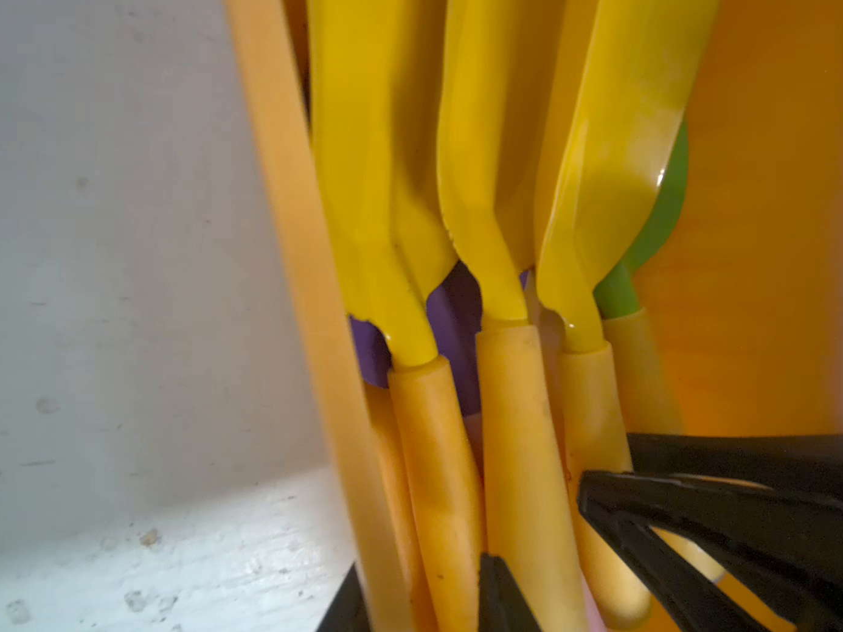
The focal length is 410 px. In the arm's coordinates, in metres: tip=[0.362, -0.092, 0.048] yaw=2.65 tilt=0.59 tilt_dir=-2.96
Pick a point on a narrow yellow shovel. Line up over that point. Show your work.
Narrow yellow shovel: pixel (503, 22)
Where the gripper would land: (378, 499)
Error right in the picture ≈ 0.020 m
Error up in the picture ≈ 0.120 m
Picture right, in the arm's axes = (cos(yaw), sin(yaw)) = (cos(2.65), sin(2.65)) = (-0.882, 0.472)
Picture up, in the arm's axes = (-sin(yaw), cos(yaw)) = (-0.472, -0.882)
Move = error right × picture right + error up × picture up = 0.020 × (-0.882, 0.472) + 0.120 × (-0.472, -0.882) = (-0.074, -0.096) m
New position = tip + move = (0.362, -0.092) + (-0.074, -0.096) = (0.288, -0.188) m
Length of the move = √((-0.074)² + (-0.096)²) = 0.121 m
Lined up before the move (within 0.02 m)? 0.121 ≥ 0.02, so no
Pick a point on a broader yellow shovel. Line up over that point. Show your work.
Broader yellow shovel: pixel (378, 27)
Where the gripper would land: (378, 499)
Error right in the picture ≈ -0.007 m
Error up in the picture ≈ 0.117 m
Picture right, in the arm's axes = (cos(yaw), sin(yaw)) = (cos(2.65), sin(2.65)) = (-0.882, 0.472)
Picture up, in the arm's axes = (-sin(yaw), cos(yaw)) = (-0.472, -0.882)
Move = error right × picture right + error up × picture up = -0.007 × (-0.882, 0.472) + 0.117 × (-0.472, -0.882) = (-0.049, -0.106) m
New position = tip + move = (0.362, -0.092) + (-0.049, -0.106) = (0.313, -0.198) m
Length of the move = √((-0.049)² + (-0.106)²) = 0.117 m
Lined up before the move (within 0.02 m)? 0.117 ≥ 0.02, so no
